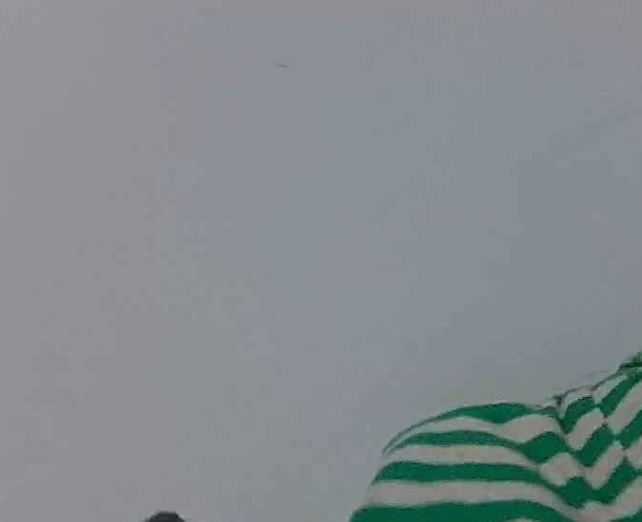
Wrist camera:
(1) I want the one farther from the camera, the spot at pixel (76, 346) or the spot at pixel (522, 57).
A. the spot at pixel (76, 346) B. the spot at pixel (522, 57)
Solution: A
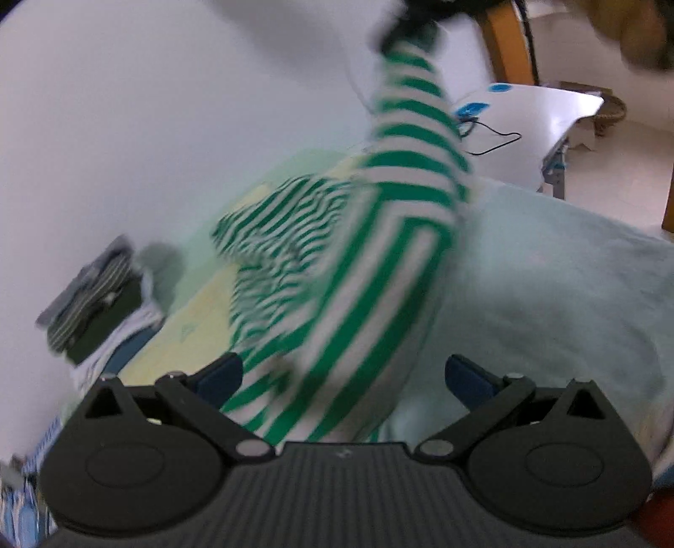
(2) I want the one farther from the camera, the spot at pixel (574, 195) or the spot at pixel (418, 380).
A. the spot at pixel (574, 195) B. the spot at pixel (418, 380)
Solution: A
